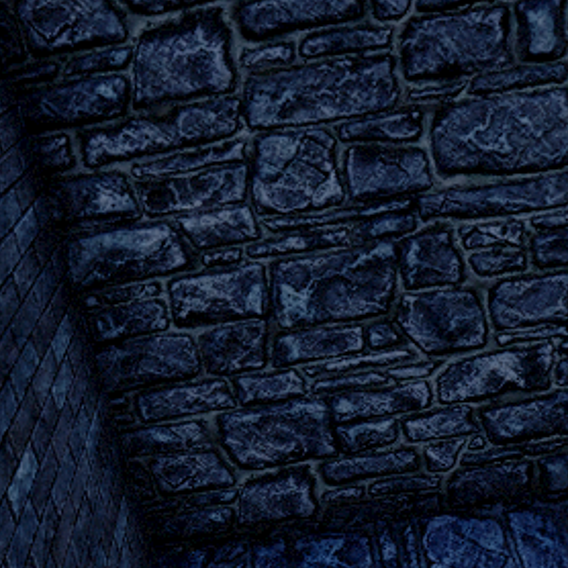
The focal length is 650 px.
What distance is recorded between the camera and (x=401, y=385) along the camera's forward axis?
16.4 feet

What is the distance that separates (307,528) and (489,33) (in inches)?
156

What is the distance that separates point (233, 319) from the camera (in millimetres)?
4645

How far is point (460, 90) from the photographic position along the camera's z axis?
13.0ft

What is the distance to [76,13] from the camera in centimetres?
357

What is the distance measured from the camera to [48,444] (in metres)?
3.73

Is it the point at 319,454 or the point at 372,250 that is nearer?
the point at 372,250

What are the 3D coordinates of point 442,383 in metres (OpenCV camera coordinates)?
(1.14, 0.66, 5.00)

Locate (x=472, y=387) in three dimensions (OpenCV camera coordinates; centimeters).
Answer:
(136, 69, 504)

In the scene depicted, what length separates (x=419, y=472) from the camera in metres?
5.39

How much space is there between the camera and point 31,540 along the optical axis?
3.42 metres

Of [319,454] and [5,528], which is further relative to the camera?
[319,454]

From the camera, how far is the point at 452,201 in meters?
4.31

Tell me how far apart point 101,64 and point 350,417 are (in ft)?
10.1

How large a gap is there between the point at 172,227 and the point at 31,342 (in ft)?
3.74

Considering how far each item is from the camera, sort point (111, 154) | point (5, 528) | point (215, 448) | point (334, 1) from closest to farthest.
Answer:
point (5, 528), point (334, 1), point (111, 154), point (215, 448)

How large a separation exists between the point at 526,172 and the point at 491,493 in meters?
2.63

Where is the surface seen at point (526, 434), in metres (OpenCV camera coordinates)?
(1.80, 1.06, 5.27)

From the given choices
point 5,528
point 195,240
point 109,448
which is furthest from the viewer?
point 109,448

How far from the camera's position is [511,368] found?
16.3ft

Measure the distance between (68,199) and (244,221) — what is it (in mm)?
1148

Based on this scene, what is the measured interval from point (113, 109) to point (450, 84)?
2.09 meters

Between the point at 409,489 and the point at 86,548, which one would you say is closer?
the point at 86,548
